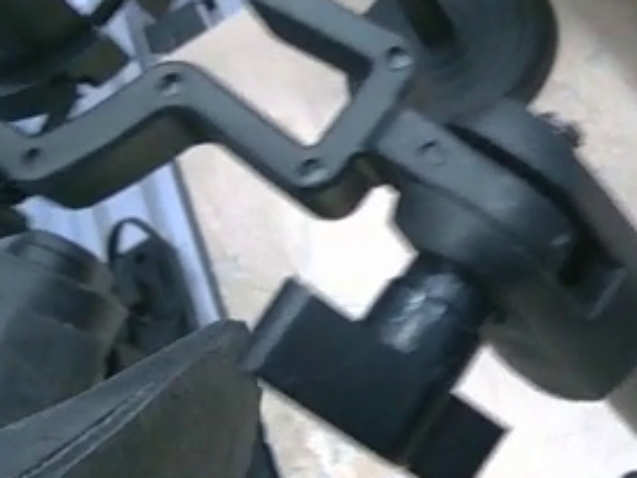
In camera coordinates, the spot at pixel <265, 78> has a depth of 0.56 m.
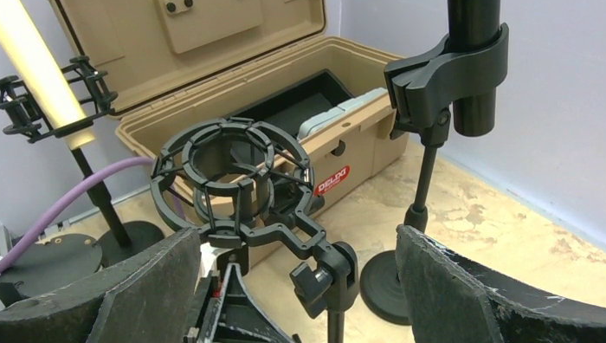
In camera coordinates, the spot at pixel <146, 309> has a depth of 0.09 m.
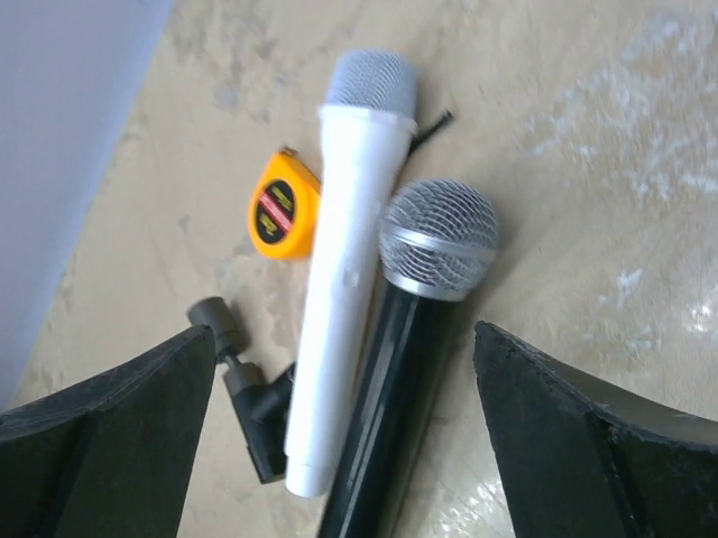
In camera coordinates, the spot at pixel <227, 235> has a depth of 0.36 m.
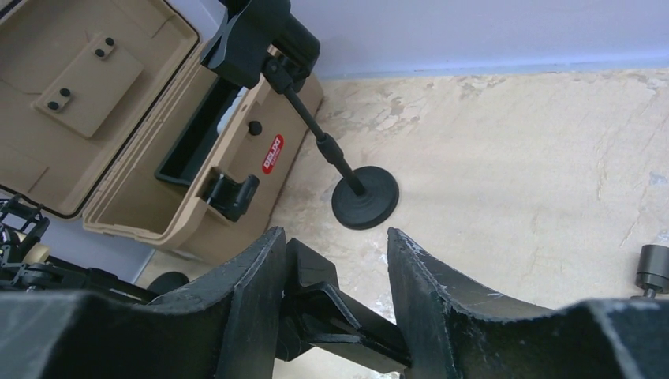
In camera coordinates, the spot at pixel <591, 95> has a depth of 0.47 m.
